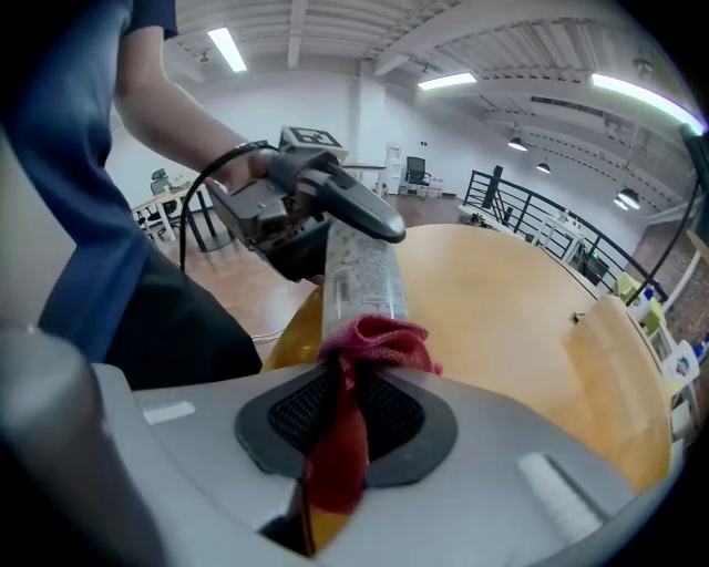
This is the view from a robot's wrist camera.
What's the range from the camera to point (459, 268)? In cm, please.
Looks like 28.1 centimetres.
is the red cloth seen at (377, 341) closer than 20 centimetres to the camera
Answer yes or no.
Yes
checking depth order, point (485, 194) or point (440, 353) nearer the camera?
I'd say point (440, 353).
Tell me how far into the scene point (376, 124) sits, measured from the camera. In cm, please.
274.1 centimetres or so.
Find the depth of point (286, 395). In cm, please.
The depth is 4.7 centimetres.
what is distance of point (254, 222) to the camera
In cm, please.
It's about 11.2 centimetres away.
